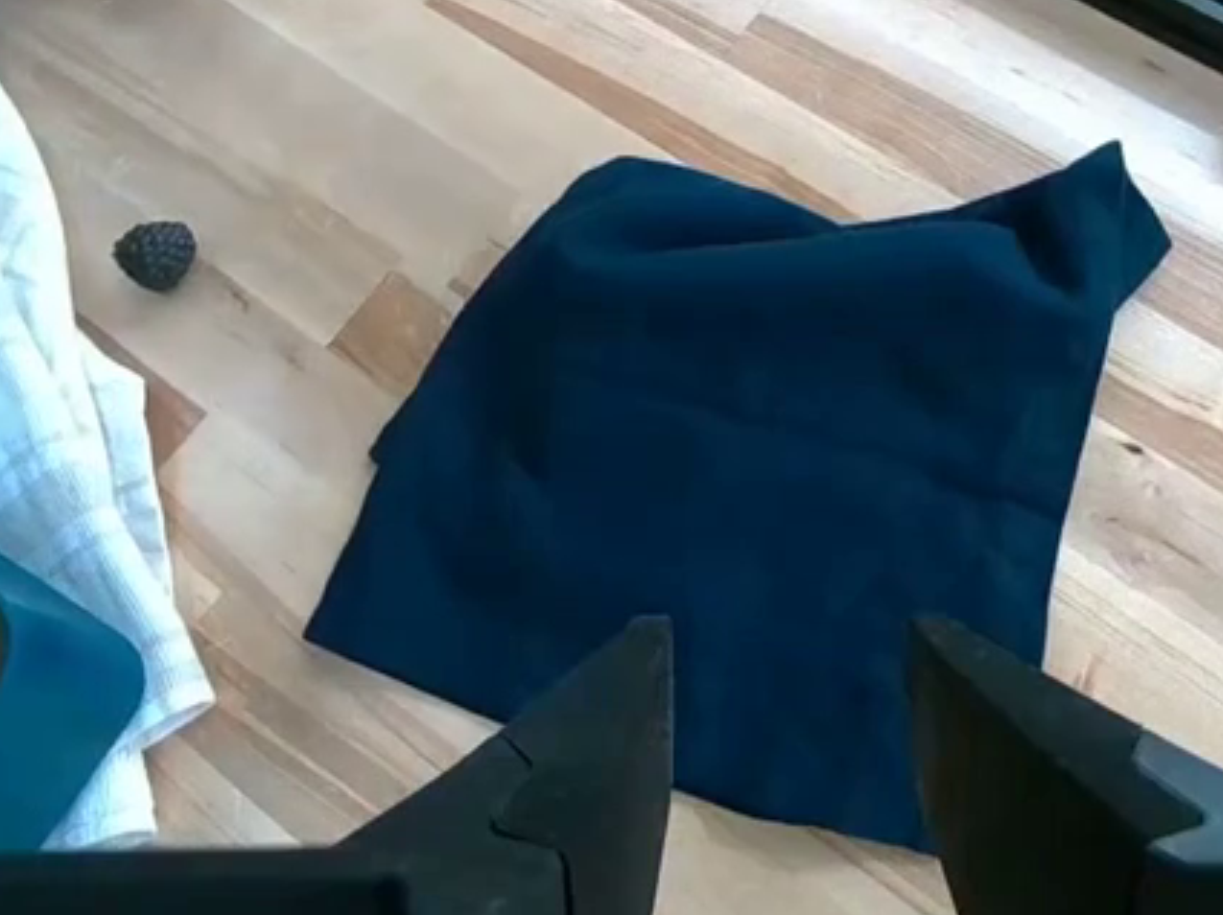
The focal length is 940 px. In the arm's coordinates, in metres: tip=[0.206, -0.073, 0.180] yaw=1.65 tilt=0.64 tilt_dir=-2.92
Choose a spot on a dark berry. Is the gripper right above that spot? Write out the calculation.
Dark berry: at (153, 251)
Spot straight below the gripper: (811, 717)
Offset right in the image: about -0.233 m
Offset up in the image: about 0.164 m
Image right, in the arm's axes = (cos(yaw), sin(yaw)) = (cos(1.65), sin(1.65)) = (-0.079, 0.997)
Image up, in the arm's axes = (-sin(yaw), cos(yaw)) = (-0.997, -0.079)
Move = offset right * image right + offset up * image up = -0.233 * (-0.079, 0.997) + 0.164 * (-0.997, -0.079) = (-0.145, -0.245) m
Target = tip + move = (0.206, -0.073) + (-0.145, -0.245) = (0.061, -0.318) m
Length of the move = sqrt((-0.145)^2 + (-0.245)^2) = 0.285 m
Lined up (within 0.02 m)? 0.285 >= 0.02, so no
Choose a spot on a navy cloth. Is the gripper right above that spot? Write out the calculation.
Navy cloth: at (735, 433)
Spot straight below the gripper: (811, 717)
Offset right in the image: about -0.023 m
Offset up in the image: about 0.091 m
Image right, in the arm's axes = (cos(yaw), sin(yaw)) = (cos(1.65), sin(1.65)) = (-0.079, 0.997)
Image up, in the arm's axes = (-sin(yaw), cos(yaw)) = (-0.997, -0.079)
Move = offset right * image right + offset up * image up = -0.023 * (-0.079, 0.997) + 0.091 * (-0.997, -0.079) = (-0.089, -0.030) m
Target = tip + move = (0.206, -0.073) + (-0.089, -0.030) = (0.117, -0.103) m
Length of the move = sqrt((-0.089)^2 + (-0.030)^2) = 0.094 m
Lined up (within 0.02 m)? 0.094 >= 0.02, so no
